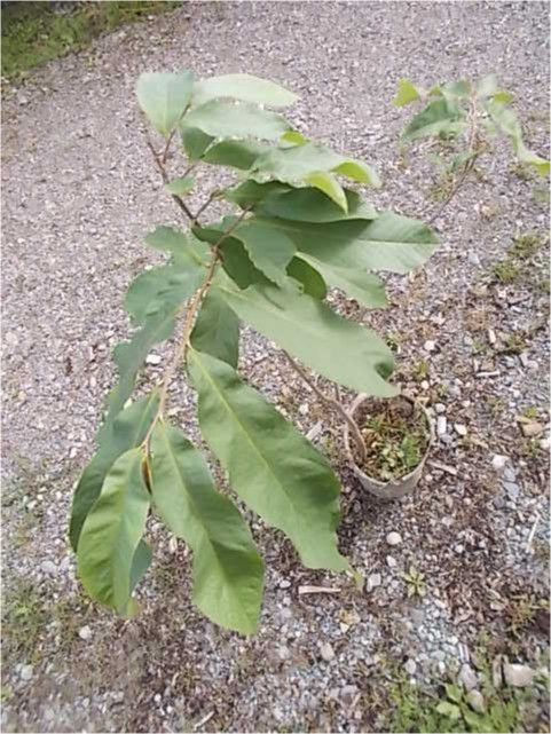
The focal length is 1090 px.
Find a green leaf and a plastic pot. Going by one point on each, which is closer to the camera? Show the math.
Green leaf: pixel (269, 463), depth ~ 118.1 cm
Plastic pot: pixel (396, 483), depth ~ 178.4 cm
Comparison: 118.1 < 178.4
Closer: green leaf
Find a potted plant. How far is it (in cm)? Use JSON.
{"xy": [207, 320], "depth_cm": 127.6}
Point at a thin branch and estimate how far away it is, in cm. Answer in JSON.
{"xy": [332, 404], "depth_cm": 167.6}
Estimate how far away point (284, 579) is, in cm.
182.6
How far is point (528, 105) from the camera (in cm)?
237.6
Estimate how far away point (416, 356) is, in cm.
202.9
